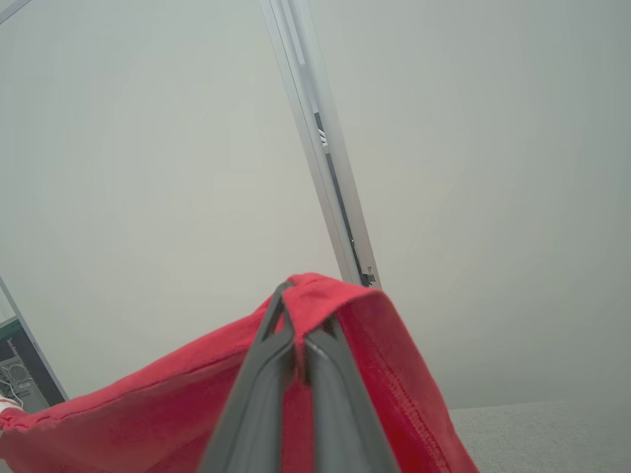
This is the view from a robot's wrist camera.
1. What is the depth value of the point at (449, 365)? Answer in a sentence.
The camera's distance to the point at (449, 365) comes out to 0.652m.
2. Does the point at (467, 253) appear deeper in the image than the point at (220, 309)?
no
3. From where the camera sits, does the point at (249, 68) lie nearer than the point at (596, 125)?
no
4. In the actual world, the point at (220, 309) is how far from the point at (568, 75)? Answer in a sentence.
From the point at (220, 309) to the point at (568, 75) it is 0.768m.
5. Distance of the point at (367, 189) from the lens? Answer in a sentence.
Relative to the camera, the point at (367, 189) sits at a depth of 0.626m.
